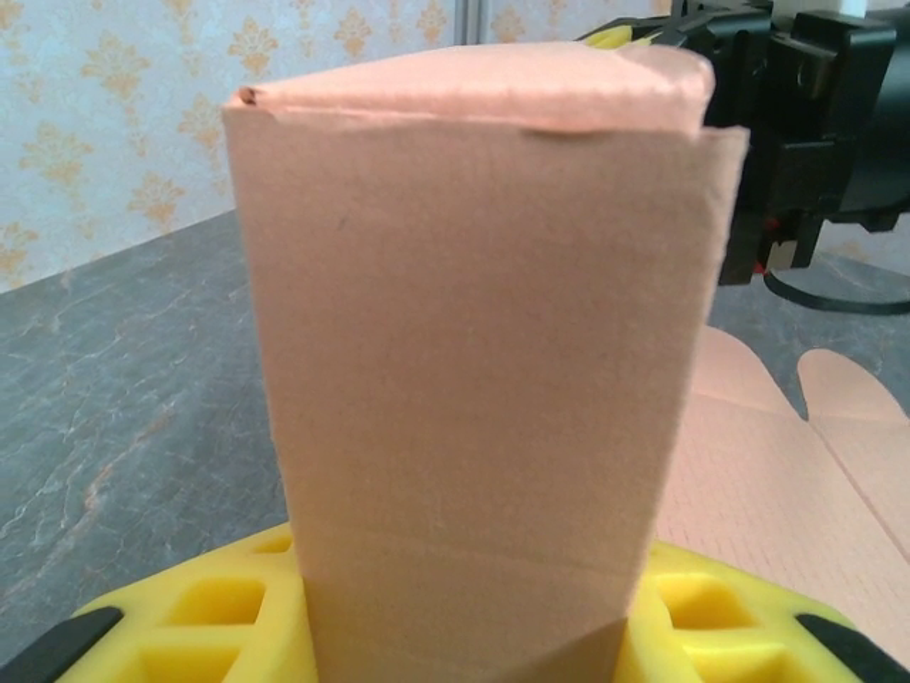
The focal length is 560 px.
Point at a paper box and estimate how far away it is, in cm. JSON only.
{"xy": [485, 228], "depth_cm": 4.7}
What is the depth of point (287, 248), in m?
0.05
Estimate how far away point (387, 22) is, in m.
0.71
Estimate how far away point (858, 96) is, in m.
0.13
